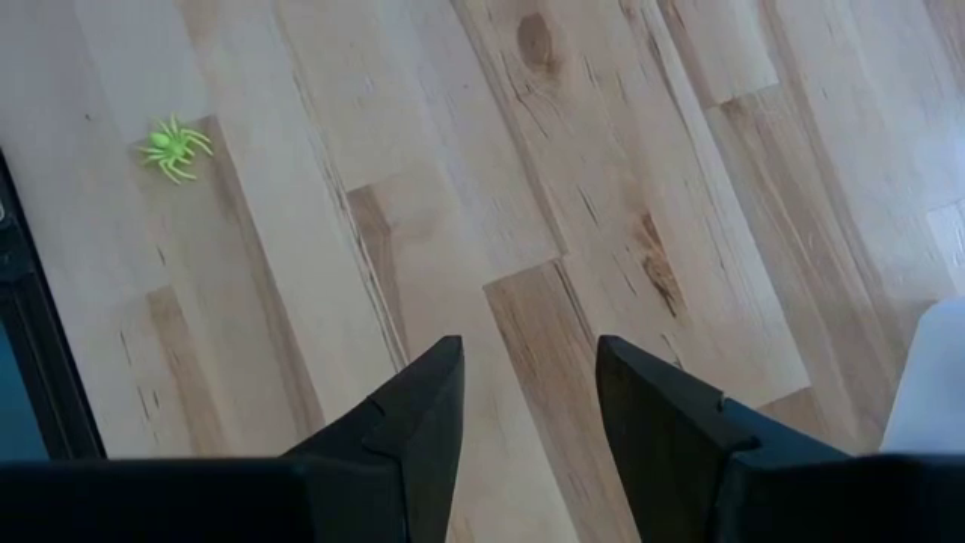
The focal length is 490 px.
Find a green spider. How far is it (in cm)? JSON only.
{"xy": [178, 147], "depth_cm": 22.6}
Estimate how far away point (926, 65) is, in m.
0.249
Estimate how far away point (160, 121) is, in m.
0.227
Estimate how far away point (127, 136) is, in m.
0.225
